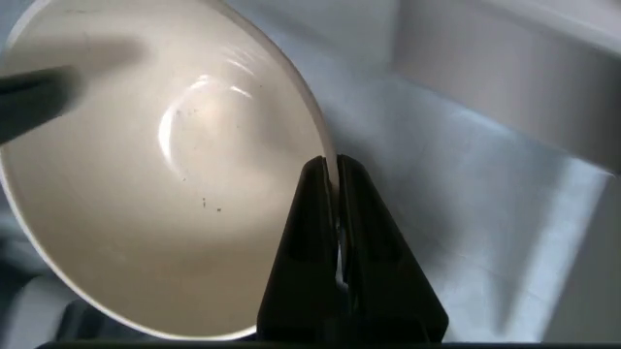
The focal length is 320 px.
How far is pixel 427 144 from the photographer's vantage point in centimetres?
62.6

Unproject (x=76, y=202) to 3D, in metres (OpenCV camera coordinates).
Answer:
(-0.123, 0.014, 0.165)

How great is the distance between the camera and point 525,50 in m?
0.50

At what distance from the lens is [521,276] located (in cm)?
61.9

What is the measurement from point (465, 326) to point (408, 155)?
1.234ft

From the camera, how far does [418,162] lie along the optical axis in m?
0.65

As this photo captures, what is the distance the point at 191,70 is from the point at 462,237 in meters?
0.64

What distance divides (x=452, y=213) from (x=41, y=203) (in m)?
0.65

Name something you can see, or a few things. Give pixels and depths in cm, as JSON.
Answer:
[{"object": "bowl", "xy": [175, 174], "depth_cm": 17.8}]

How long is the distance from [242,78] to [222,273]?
10.0cm

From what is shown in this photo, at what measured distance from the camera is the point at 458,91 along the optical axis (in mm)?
530

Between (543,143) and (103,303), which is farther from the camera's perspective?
(543,143)

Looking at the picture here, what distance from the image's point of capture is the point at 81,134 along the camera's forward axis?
0.531ft

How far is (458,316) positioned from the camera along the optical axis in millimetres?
657

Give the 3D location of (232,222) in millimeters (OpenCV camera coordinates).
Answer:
(-42, 26, 174)

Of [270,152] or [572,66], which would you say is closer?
[270,152]

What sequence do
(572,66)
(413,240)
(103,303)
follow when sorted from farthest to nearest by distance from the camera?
(413,240) > (572,66) > (103,303)

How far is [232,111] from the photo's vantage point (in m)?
0.16
